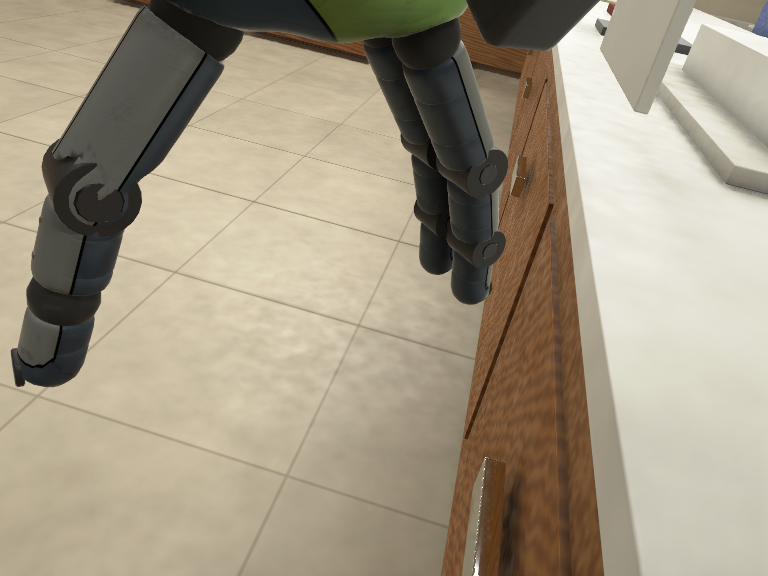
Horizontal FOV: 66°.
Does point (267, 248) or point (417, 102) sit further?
point (267, 248)

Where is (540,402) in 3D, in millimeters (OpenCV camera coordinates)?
(160, 117, 606)

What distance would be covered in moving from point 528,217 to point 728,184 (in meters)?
0.525

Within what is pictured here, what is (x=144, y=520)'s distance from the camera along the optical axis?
1140 millimetres

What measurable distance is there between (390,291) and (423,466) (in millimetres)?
732

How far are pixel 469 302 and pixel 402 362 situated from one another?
1.462 metres

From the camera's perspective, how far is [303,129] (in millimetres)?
3179

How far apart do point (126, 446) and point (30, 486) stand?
18.6 cm

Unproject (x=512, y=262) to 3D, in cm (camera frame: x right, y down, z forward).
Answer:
(27.6, -5.5, 127.6)

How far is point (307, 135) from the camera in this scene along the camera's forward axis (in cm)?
311.2

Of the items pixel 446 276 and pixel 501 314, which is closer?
pixel 501 314

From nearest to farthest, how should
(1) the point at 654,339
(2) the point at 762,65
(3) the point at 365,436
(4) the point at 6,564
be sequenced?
(1) the point at 654,339 → (2) the point at 762,65 → (4) the point at 6,564 → (3) the point at 365,436

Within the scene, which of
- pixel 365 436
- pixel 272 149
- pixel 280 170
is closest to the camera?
pixel 365 436

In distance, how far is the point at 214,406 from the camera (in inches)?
55.75

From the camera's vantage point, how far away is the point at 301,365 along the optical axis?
1.595m

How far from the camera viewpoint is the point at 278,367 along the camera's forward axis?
61.88 inches

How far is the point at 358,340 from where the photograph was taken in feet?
5.681

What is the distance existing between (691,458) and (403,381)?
4.390 feet

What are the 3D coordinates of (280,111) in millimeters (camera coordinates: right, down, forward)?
(-586, -1000, 3362)

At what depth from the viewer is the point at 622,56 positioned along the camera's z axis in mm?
636

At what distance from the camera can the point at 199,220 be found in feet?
7.059

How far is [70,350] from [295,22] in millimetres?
106

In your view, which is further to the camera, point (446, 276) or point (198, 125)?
point (198, 125)
